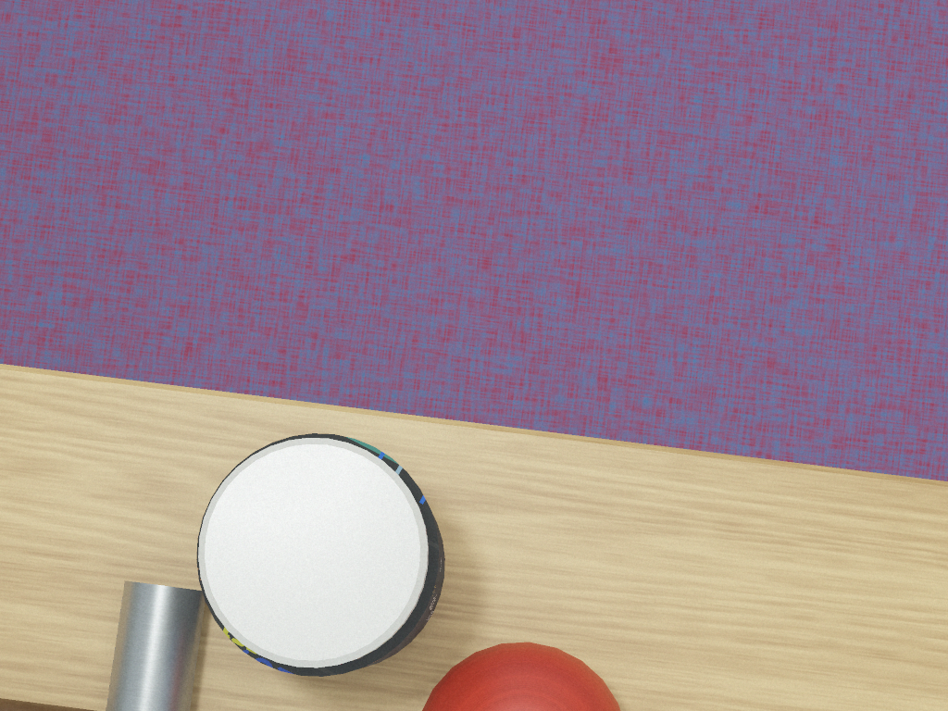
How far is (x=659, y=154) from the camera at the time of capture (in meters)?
1.39

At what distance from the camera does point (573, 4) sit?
4.587 ft

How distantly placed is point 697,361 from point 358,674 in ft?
2.15

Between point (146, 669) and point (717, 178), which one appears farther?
point (717, 178)

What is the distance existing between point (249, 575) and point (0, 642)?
15.5 centimetres

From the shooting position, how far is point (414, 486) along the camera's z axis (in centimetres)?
65.2

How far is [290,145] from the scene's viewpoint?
1388mm

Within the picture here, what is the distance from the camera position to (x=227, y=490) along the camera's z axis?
633 mm

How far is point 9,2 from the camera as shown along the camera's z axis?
1400mm

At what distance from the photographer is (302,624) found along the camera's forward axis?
62.9cm

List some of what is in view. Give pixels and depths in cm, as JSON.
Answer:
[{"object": "jar", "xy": [319, 555], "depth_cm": 63.1}]

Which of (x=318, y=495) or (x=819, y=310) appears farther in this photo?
(x=819, y=310)

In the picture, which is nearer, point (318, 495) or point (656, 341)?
point (318, 495)

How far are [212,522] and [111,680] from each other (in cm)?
12.0

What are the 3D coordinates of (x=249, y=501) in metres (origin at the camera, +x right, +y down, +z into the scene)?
(-0.063, 0.041, 0.633)

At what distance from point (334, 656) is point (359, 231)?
77.1 cm

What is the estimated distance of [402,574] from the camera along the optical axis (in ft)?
2.07

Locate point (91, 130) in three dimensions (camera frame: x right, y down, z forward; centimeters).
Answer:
(-23.5, -13.8, 139.0)
